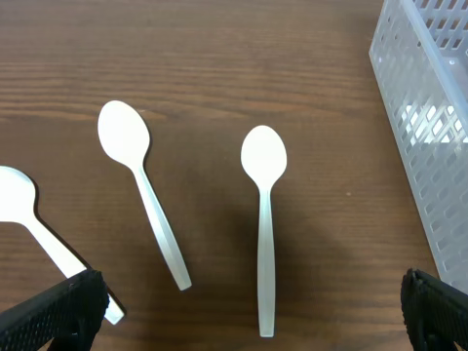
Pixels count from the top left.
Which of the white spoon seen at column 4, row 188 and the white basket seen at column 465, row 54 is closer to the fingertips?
the white spoon

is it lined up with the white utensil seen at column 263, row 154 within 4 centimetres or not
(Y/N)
Y

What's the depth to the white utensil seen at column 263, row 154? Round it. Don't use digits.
twenty-six centimetres

